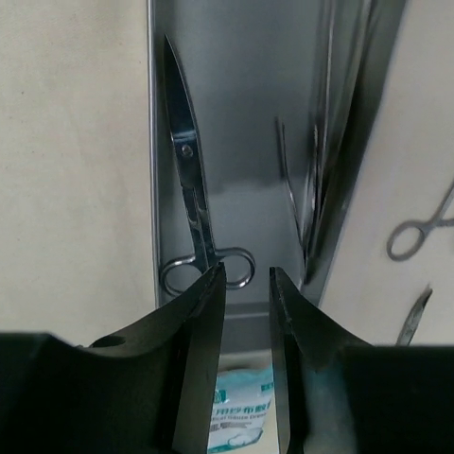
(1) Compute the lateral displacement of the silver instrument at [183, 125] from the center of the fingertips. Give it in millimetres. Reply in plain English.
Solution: About 28 millimetres to the left.
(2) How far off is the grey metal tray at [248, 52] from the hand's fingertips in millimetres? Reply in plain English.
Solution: My estimate: 90 millimetres.
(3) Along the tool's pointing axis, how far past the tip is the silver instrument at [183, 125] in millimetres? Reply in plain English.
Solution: The silver instrument at [183, 125] is 53 millimetres ahead.
